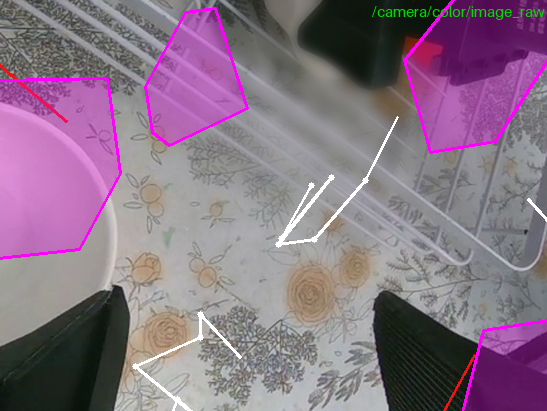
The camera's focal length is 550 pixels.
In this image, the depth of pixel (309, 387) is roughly 14 in.
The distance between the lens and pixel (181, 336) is 13 in.
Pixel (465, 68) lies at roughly 11 in from the camera.
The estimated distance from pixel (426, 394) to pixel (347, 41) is 9 in.
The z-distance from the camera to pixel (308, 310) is 14 in.
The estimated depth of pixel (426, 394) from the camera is 4 in.
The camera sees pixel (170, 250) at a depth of 13 in.
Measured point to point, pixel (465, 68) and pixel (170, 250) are 7 in apart.
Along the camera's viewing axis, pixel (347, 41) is 11 in out.
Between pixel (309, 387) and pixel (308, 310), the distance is 2 in.
